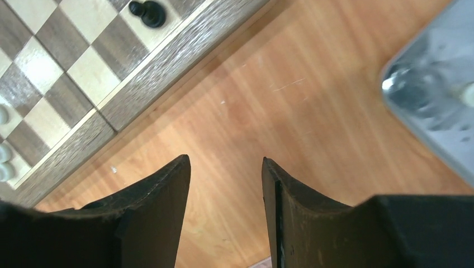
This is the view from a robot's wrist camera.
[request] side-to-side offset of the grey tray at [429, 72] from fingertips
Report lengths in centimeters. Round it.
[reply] Right by 13 centimeters.
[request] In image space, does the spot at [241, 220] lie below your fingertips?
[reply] Yes.
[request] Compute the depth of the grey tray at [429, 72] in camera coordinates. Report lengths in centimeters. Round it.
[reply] About 15 centimeters.
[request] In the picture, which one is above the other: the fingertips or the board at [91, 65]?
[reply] The board at [91, 65].
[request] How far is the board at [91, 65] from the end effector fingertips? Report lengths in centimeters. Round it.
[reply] About 11 centimeters.
